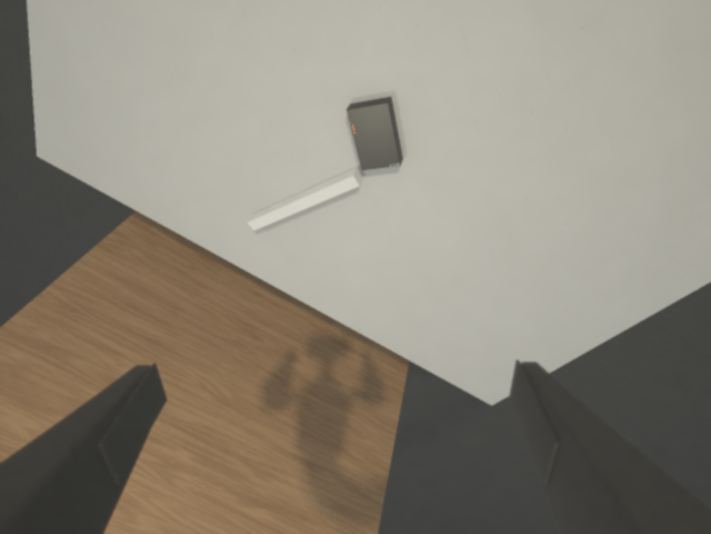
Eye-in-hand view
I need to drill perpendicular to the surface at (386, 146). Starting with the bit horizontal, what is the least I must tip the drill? 90 deg
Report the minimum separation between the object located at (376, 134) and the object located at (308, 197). 1.0 centimetres
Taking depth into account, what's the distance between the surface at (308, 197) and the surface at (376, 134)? 11.1 centimetres
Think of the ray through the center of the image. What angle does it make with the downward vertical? 43 deg
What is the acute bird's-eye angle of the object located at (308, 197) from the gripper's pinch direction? 29 deg
